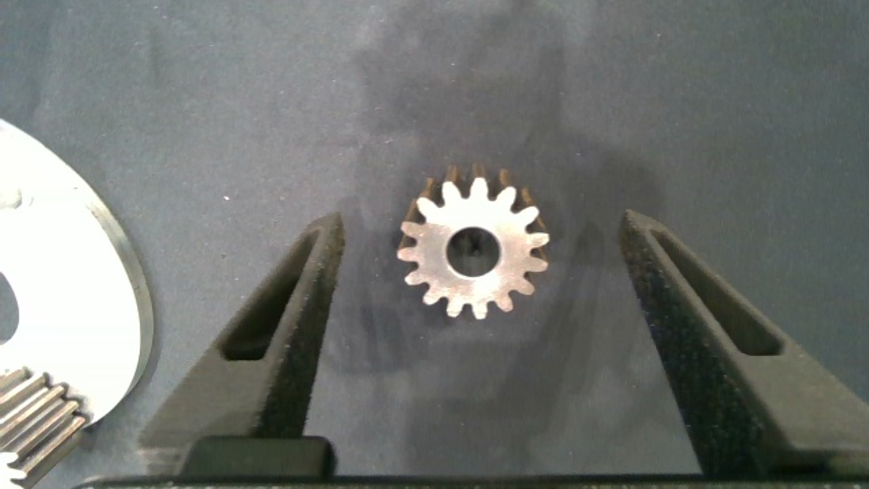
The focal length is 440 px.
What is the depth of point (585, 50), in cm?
12.6
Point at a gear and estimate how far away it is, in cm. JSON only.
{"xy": [481, 215], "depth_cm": 11.9}
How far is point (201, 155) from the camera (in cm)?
14.4
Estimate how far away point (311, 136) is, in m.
0.140
